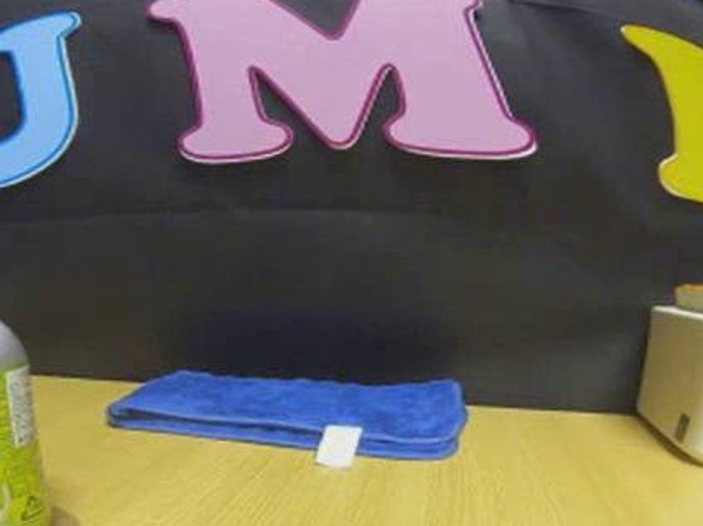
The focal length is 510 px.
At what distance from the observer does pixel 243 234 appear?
1.710 ft

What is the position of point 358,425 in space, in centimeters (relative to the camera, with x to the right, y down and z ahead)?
(0.9, 15.9, 42.4)

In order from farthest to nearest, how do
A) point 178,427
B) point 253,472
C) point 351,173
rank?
point 351,173, point 178,427, point 253,472

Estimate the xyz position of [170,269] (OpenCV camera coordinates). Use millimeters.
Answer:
(-200, 7, 538)

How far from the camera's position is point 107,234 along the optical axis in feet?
1.746

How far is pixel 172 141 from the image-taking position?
50.2cm

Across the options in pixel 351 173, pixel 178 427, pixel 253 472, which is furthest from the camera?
pixel 351 173

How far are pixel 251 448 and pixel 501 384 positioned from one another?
0.966 ft

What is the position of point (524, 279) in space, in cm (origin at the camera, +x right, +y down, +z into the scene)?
(18.4, 0.2, 49.3)

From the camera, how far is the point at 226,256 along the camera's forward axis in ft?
1.733

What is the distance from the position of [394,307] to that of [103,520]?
36.5 cm

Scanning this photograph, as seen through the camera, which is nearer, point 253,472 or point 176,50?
point 253,472

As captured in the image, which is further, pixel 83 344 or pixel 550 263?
pixel 83 344

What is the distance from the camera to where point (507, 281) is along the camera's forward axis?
49.7cm

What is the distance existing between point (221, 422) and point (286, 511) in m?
0.171

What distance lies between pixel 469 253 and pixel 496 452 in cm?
21.2

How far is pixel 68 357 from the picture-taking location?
0.577 meters

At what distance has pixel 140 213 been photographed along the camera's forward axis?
524 mm

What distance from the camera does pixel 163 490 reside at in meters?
0.287

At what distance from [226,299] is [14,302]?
305 millimetres

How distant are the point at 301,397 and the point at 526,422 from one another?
247 mm

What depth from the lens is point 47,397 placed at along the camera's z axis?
0.496 m

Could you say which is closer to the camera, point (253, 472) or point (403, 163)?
point (253, 472)
